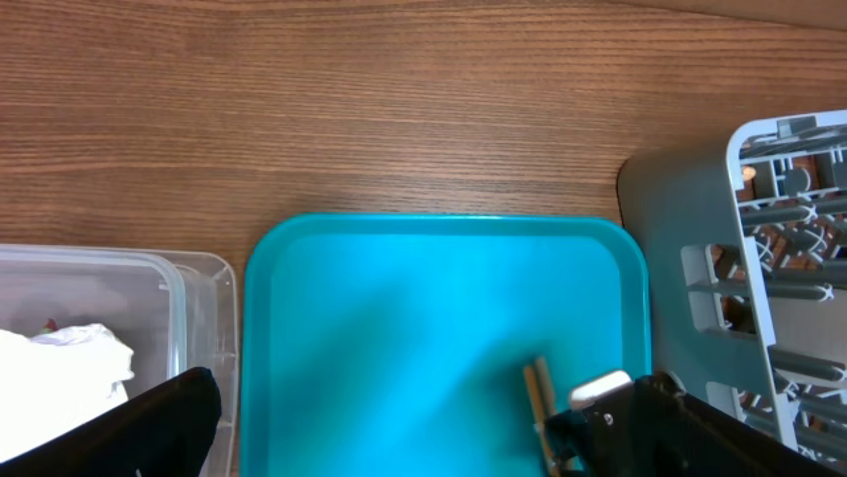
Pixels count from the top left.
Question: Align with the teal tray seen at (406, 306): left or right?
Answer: Left.

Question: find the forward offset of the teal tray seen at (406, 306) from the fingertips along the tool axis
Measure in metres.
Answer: 0.194m.

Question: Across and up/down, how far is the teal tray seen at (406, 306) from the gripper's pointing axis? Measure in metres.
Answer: 0.013m left, 0.113m down.

